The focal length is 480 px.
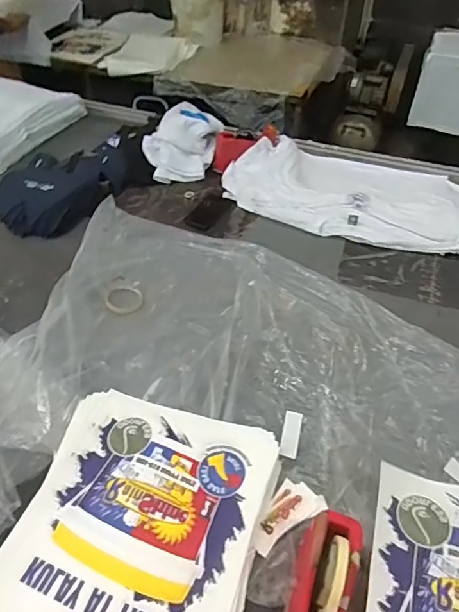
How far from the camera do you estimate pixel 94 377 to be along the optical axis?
3.002ft

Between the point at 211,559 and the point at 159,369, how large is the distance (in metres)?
0.37

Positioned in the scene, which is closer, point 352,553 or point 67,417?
point 352,553

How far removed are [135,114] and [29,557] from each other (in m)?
1.74

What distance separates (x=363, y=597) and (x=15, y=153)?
4.956ft

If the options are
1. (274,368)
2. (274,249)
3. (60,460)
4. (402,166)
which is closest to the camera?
(60,460)

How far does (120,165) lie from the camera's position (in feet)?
4.79

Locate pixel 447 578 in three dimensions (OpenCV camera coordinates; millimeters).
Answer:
(285, 356, 623)

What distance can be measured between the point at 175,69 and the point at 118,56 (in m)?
0.32

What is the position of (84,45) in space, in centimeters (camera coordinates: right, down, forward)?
(-75.8, -136.2, 250.2)

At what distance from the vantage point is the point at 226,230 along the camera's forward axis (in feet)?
4.29

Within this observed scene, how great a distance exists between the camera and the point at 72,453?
0.80 metres

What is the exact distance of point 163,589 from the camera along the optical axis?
25.71 inches

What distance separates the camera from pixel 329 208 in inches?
52.67

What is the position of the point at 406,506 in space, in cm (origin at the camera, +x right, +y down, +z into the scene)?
(25.8, 29.2, 69.7)

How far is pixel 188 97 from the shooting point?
240.1cm

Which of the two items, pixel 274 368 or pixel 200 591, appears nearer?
pixel 200 591

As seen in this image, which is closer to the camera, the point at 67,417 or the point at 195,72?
the point at 67,417

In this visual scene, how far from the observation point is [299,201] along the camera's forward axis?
135.7cm

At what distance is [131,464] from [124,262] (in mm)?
529

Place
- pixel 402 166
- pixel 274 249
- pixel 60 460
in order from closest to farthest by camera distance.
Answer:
pixel 60 460
pixel 274 249
pixel 402 166

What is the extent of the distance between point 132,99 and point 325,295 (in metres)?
2.00

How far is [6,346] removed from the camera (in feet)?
3.13
